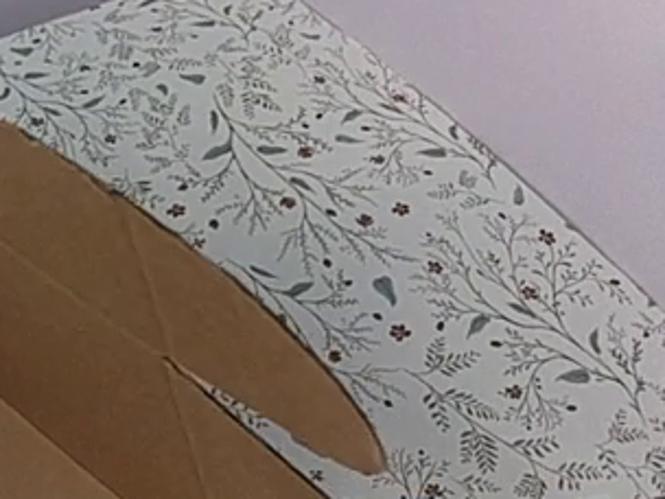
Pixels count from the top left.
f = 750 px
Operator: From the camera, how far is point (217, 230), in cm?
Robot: ~67.2 centimetres
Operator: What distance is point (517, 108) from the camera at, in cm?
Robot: ~72.5 centimetres
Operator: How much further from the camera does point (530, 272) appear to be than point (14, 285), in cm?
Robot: ~47.2 centimetres
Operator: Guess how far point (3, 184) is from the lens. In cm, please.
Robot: ~14.9 centimetres
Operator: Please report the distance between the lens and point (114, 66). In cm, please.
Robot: ~82.8 centimetres
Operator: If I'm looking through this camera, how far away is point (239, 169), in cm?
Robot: ~72.7 centimetres
